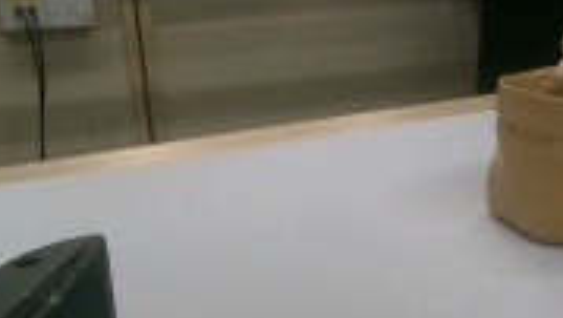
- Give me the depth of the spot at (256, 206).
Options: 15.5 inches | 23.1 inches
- 15.5 inches
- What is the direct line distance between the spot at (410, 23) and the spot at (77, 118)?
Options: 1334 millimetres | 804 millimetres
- 804 millimetres
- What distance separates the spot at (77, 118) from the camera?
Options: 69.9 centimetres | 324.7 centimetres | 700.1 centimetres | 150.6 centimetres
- 150.6 centimetres
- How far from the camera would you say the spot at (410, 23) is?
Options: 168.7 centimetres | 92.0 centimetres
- 168.7 centimetres
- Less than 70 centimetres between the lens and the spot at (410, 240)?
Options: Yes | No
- Yes
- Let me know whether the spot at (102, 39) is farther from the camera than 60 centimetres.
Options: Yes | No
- Yes
